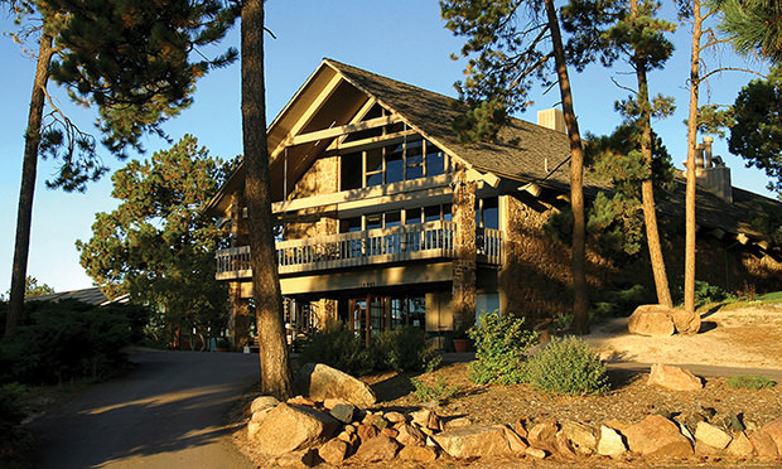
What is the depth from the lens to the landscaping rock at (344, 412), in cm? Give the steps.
Edge pixels: (329, 412), (355, 413)
Real size across the line of sight ≈ 33.4 cm
Size in the image = √((355 - 329)² + (413 - 412)²) = 26 px
Focal length ≈ 810 px
Depth = focal length · real size / size in the image = 810 · 33.4 / 26 = 1040.5 cm
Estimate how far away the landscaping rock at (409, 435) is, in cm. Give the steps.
Edge pixels: (397, 437), (425, 437)
Real size across the line of sight ≈ 34.8 cm
Size in the image = 425 - 397 = 28 px
Depth = focal length · real size / size in the image = 810 · 34.8 / 28 = 1006.7 cm
